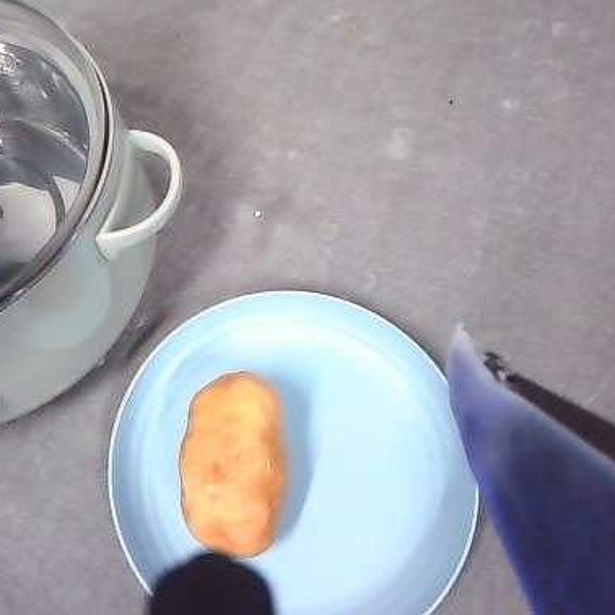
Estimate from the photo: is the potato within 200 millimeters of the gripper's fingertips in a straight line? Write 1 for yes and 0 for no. 0
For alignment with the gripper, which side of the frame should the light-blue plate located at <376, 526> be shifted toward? left
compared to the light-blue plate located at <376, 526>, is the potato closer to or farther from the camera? farther
